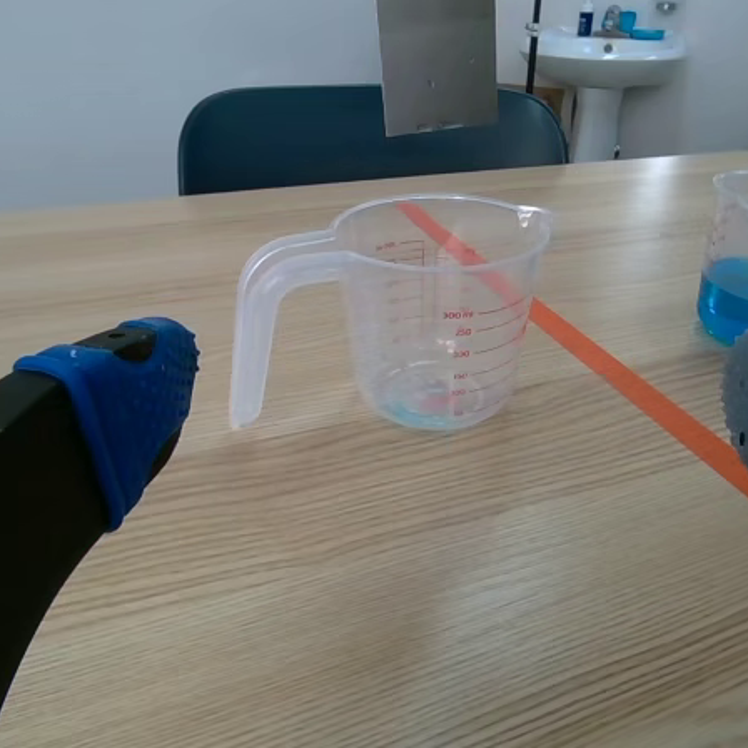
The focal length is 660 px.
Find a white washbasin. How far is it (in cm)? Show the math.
Location: (580, 62)
Edges: (609, 87), (612, 39)
Size in the image = √((612 - 609)² + (87 - 39)²) = 48 px
True size ≈ 13.8 cm
Distance from the camera = focal length · true size / size in the image = 660 · 13.8 / 48 = 189.8 cm
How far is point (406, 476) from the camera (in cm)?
26.9
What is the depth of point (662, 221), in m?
0.572
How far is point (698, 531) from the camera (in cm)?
24.5
